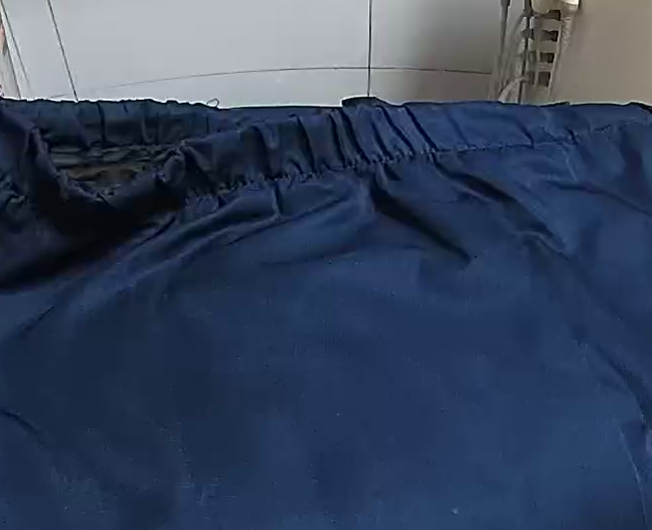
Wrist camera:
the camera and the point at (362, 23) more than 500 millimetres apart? Yep.
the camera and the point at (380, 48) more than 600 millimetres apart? Yep.
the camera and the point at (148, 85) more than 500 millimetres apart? Yep.
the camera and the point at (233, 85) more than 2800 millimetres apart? Nope.
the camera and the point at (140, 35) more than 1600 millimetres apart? Nope.
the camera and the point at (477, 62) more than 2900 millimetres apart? Nope.
